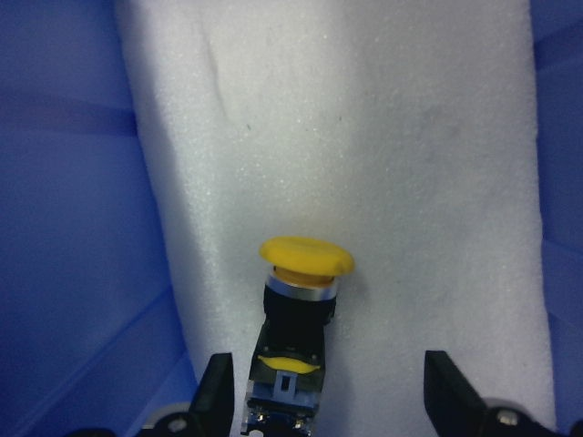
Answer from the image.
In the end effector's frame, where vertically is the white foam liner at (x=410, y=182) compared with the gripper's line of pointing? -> Up: 71 mm.
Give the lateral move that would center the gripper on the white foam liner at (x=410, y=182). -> Right: 38 mm.
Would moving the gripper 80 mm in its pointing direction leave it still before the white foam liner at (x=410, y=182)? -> No.
